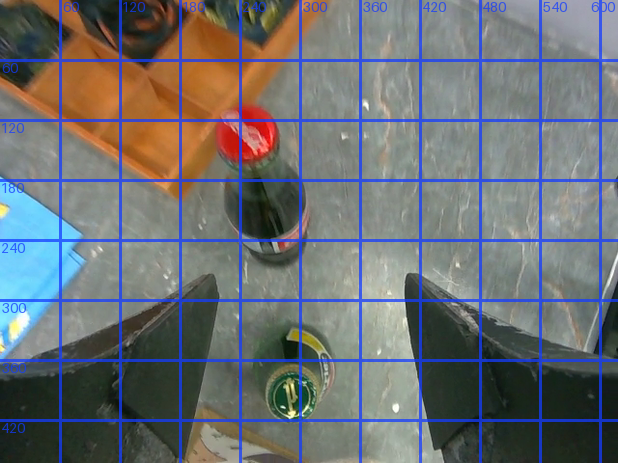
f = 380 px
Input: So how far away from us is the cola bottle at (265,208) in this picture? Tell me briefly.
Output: Roughly 0.212 meters.
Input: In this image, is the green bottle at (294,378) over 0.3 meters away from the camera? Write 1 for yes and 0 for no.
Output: 0
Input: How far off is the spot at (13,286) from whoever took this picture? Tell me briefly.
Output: Close to 0.367 meters.
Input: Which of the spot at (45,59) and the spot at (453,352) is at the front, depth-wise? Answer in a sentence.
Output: The closer one is the spot at (453,352).
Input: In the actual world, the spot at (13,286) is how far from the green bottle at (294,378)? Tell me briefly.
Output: Somewhere around 0.335 meters.
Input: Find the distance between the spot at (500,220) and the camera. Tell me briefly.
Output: Around 0.410 meters.
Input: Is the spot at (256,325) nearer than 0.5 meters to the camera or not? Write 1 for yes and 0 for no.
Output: 1
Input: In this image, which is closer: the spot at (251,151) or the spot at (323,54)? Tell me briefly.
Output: The spot at (251,151), I think.
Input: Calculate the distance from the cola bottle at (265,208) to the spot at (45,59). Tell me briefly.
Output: Around 0.333 meters.
